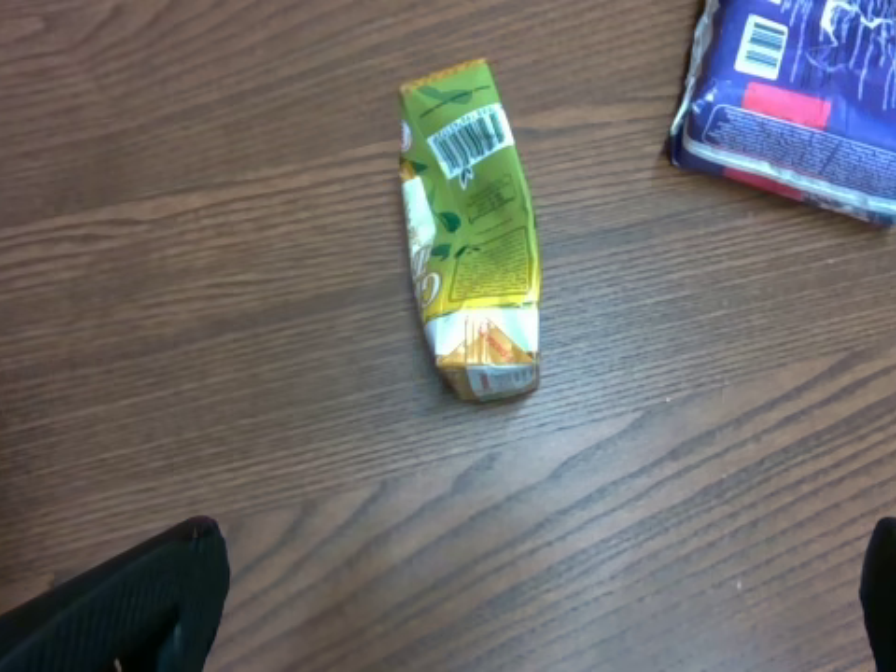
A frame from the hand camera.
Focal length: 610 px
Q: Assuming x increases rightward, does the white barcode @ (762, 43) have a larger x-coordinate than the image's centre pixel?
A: Yes
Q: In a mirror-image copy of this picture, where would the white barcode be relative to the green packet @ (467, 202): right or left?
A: Left
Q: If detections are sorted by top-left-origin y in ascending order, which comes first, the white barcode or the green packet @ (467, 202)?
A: The white barcode
